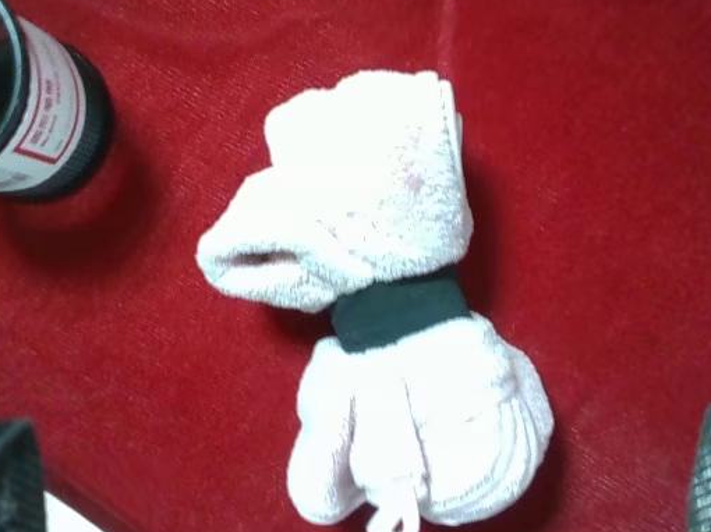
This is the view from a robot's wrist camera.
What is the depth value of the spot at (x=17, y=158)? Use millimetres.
Around 349 mm

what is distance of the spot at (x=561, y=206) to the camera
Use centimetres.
Around 40.0 cm

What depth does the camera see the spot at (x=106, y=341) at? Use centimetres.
Around 41.7 cm

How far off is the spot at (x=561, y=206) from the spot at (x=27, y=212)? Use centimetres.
Around 25.9 cm

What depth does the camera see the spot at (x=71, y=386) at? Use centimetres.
Around 41.8 cm

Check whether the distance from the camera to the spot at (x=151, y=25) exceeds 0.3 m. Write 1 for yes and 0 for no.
1

